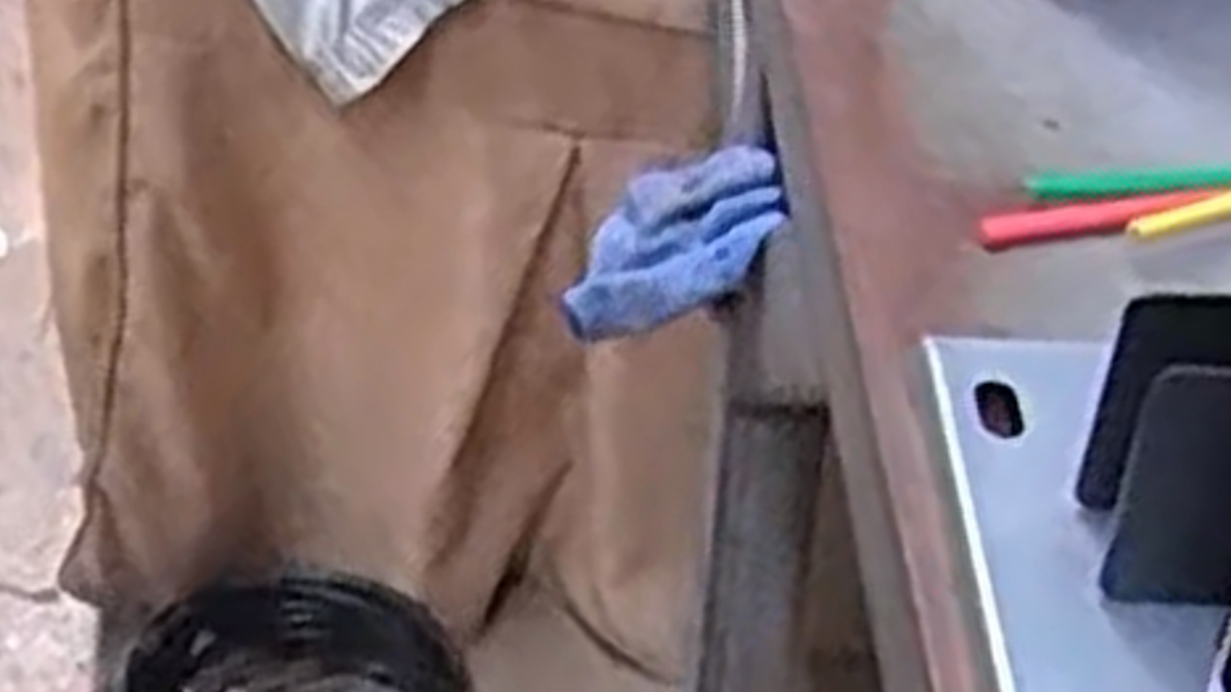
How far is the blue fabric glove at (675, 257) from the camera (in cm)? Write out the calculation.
Edges: (563, 295), (786, 221)
Real span ≈ 8.0 cm
Span in the image = √((786 - 563)² + (295 - 221)²) = 235 px
Focal length ≈ 2070 px
Distance from the camera = focal length · real span / span in the image = 2070 · 8.0 / 235 = 70.5 cm
